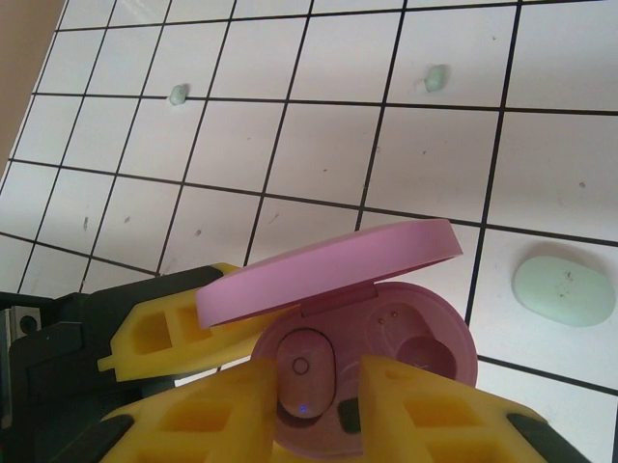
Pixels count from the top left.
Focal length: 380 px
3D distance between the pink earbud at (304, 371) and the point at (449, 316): 4.0 cm
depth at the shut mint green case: 25.0 cm
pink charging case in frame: yes
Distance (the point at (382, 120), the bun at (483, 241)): no bun in this image
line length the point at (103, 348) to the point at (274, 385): 4.9 cm
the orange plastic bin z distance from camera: orange plastic bin not visible
